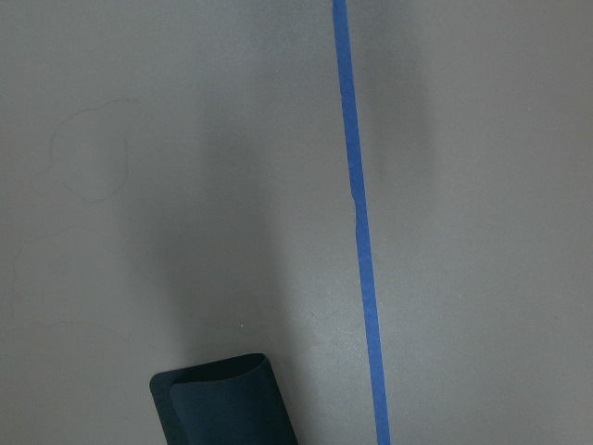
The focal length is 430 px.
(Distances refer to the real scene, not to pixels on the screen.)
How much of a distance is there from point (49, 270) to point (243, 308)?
0.156 metres

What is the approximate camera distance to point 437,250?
0.312 metres

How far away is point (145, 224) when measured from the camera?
32.6cm

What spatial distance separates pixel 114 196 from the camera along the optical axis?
0.325 m

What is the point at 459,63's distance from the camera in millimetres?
296

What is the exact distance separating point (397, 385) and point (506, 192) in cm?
16.4

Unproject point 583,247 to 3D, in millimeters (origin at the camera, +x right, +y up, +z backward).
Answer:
(204, -19, -304)

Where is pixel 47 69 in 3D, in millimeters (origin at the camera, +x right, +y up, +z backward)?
(-186, 113, -318)

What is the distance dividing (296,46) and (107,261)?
215 mm

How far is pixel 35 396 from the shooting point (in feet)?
1.144

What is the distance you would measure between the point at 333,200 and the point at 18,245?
0.815ft

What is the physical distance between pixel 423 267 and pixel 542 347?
0.346 ft

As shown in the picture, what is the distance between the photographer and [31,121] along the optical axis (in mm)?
323

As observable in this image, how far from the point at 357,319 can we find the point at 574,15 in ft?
0.848

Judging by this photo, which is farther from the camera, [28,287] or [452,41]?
[28,287]

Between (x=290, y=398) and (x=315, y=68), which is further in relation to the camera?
(x=290, y=398)

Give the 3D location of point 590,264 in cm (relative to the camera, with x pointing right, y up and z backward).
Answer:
(21.0, -3.1, -30.5)

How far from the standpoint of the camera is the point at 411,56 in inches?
11.72

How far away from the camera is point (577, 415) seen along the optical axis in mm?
317

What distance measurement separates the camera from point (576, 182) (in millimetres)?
299

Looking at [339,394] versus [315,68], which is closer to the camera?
[315,68]
